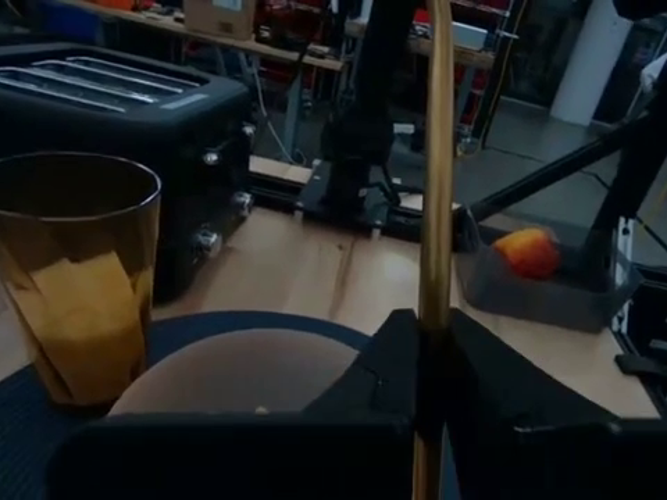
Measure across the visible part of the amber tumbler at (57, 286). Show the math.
True span ~ 16.2 cm
Endpoints: (53, 401), (62, 151)
Span in the image = sqrt((62 - 53)**2 + (401 - 151)**2) = 250 px
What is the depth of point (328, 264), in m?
0.535
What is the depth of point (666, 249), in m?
3.008
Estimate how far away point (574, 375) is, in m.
0.462
